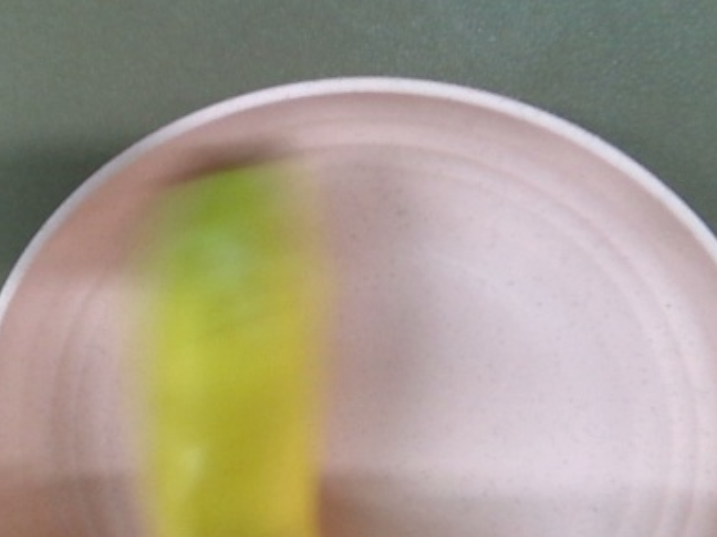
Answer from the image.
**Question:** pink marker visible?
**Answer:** no

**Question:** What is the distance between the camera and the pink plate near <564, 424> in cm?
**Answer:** 18.6

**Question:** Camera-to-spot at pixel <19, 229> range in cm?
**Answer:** 18.7

